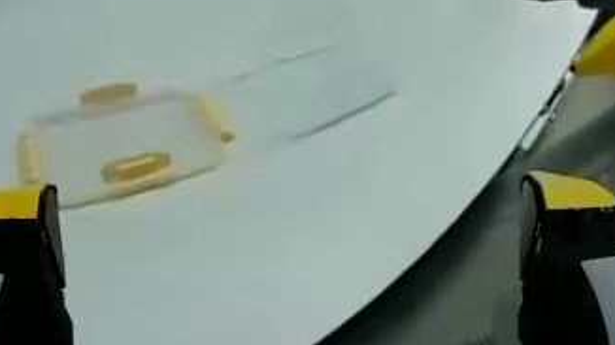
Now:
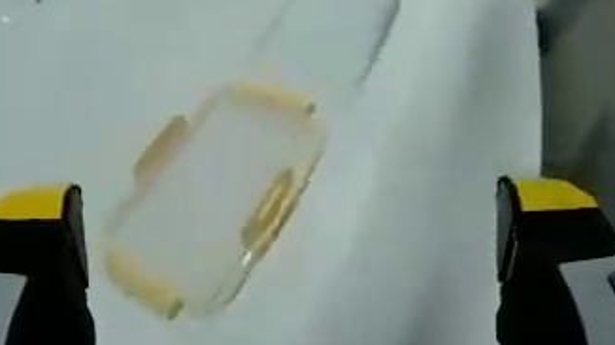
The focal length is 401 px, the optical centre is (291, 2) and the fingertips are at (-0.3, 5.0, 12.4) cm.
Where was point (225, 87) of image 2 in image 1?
[188, 93]
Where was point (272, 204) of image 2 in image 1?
[136, 166]
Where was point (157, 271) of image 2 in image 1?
[45, 162]
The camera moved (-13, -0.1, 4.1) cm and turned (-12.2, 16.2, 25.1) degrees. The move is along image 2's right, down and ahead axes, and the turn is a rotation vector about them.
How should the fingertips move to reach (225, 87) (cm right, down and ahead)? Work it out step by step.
Match in image 1: (188, 93)
Lens distortion: small
Without the rotation = (188, 93) rotated by (12.2, -16.2, -25.1) degrees = (100, 76)
Disparity in x = 100 − 225 = -125 px
Pixels from centre = 100 − 291 = -191 px
Depth = (focal length × move right − pixels from centre × move ahead) / disparity = (401 × (-13) − (-191) × 4.1) / (-125) = (-5213 − (-783.1)) / (-125) = -4429.9 / (-125) = 35.4 cm
Right of the camera ≈ -6.0 cm
Down from the camera ≈ 7.7 cm
Offset = (right, down, depth) − fingertips = (-6.0, 7.7, 35.4) − (-0.3, 5.0, 12.4) = (-5.7, 2.7, 23.0) cm
Would closing now pinch that exact spot? no
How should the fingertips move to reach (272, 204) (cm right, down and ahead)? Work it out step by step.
Match in image 1: (136, 166)
Lens distortion: large, but it mostly cancels out here
Without the rotation = (136, 166) rotated by (12.2, -16.2, -25.1) degrees = (86, 166)
Disparity in x = 86 − 272 = -186 px
Pixels from centre = 86 − 291 = -205 px
Depth = (focal length × move right − pixels from centre × move ahead) / disparity = (401 × (-13) − (-205) × 4.1) / (-186) = (-5213 − (-840.5)) / (-186) = -4372.5 / (-186) = 23.5 cm
Right of the camera ≈ -1.2 cm
Down from the camera ≈ 13.1 cm
Offset = (right, down, depth) − fingertips = (-1.2, 13.1, 23.5) − (-0.3, 5.0, 12.4) = (-0.9, 8.1, 11.1) cm
Would closing now pinch that exact spot? no
